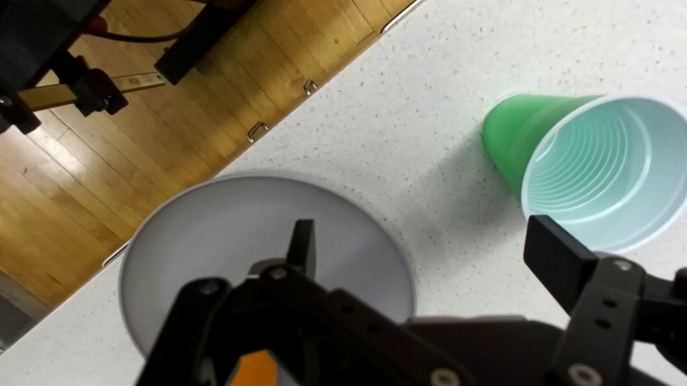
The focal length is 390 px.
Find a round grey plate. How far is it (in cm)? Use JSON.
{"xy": [220, 228], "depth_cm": 33.8}
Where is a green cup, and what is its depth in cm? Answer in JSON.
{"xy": [587, 154], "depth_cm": 27.2}
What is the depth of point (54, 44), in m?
0.292
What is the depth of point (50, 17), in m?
0.284
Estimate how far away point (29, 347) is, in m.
0.386
